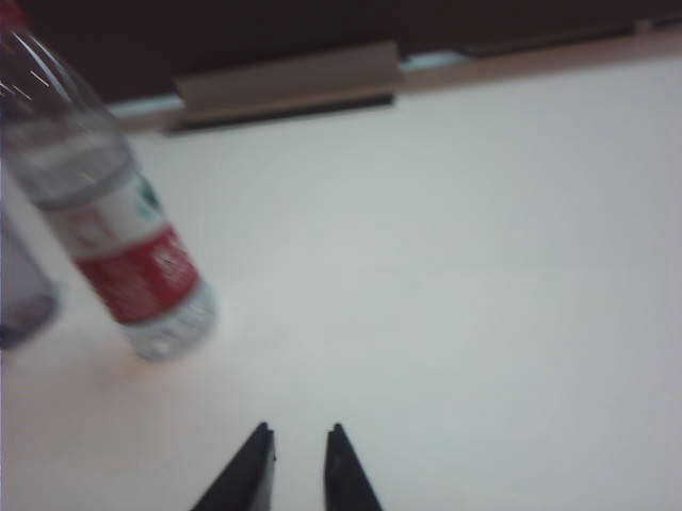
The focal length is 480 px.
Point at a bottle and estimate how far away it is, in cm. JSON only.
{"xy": [111, 229], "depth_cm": 28.1}
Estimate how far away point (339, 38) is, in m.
0.698
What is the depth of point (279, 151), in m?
0.599
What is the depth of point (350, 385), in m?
0.282
